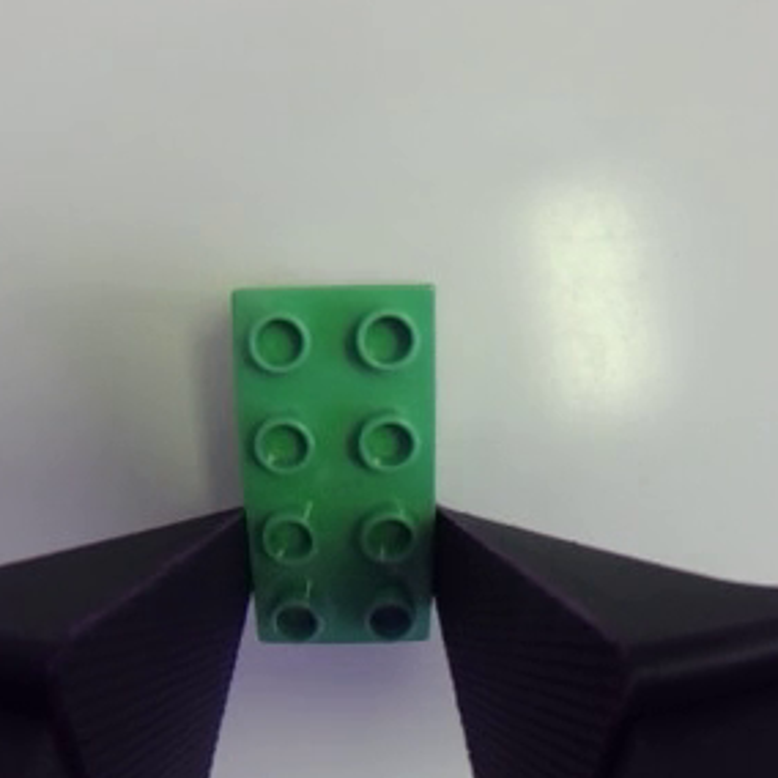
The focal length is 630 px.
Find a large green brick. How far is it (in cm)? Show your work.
Pixel: (332, 445)
Endpoints: (243, 466), (434, 461)
Span in pixels = sqrt((434 - 243)**2 + (466 - 461)**2) = 191 px
True span ~ 3.2 cm
Distance from the camera = focal length * true span / span in pixels = 630 * 3.2 / 191 = 10.6 cm
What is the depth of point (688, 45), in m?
0.124
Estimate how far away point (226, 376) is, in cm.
12.5
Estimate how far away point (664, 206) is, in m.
0.124
